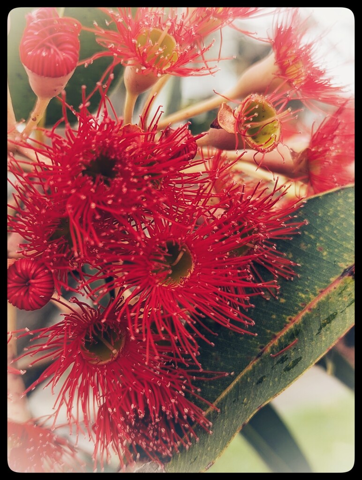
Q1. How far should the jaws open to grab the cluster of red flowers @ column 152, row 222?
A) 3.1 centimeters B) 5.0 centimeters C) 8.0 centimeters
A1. C) 8.0 centimeters

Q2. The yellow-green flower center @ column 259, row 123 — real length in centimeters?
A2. 1.6 centimeters.

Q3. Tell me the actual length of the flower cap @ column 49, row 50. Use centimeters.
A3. 2.4 centimeters.

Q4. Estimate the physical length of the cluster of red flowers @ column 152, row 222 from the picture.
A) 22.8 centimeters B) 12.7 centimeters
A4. B) 12.7 centimeters

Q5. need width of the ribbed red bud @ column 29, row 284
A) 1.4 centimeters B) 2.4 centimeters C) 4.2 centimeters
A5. A) 1.4 centimeters

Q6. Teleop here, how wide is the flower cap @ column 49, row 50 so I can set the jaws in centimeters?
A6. 1.6 centimeters.

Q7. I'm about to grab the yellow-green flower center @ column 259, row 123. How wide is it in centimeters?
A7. 1.1 centimeters.

